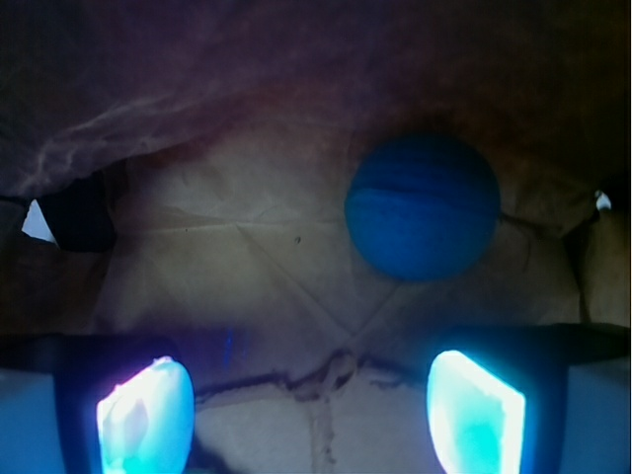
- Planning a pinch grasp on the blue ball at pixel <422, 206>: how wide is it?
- 38 millimetres.
